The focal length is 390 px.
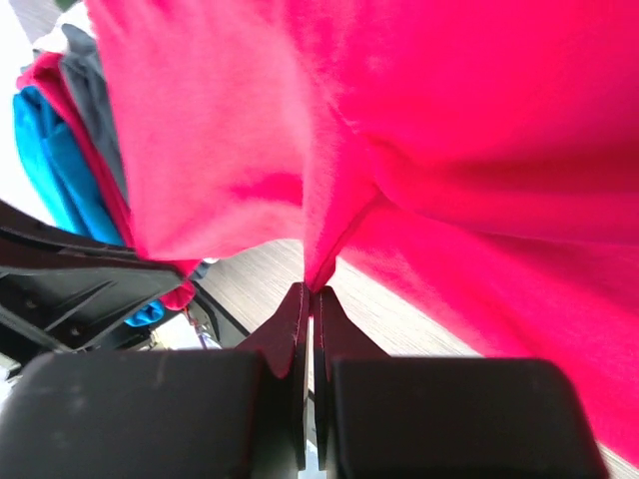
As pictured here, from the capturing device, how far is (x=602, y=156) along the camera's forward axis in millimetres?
97

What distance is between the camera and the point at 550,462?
0.096ft

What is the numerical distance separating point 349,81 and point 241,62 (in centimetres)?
5.8

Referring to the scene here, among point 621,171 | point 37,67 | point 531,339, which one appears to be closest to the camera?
point 621,171

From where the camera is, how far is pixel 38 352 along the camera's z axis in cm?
22.5

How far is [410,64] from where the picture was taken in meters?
0.115

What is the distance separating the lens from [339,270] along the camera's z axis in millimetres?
231

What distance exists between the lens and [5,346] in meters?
0.210

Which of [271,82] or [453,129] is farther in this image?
[271,82]

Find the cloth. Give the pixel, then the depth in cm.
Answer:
[449,130], 11.8 cm

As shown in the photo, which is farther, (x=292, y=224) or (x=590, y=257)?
(x=292, y=224)

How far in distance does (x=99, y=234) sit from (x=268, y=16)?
23.9cm

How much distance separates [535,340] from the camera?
5.61 inches

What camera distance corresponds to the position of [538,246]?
0.126 meters

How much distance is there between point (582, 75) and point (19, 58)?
2.326 feet

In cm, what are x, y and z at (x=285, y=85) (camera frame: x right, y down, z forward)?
(-1.4, -5.9, 15.0)

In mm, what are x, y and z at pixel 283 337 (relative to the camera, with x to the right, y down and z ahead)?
(-8, 22, 87)

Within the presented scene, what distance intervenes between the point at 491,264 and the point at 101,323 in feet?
0.729
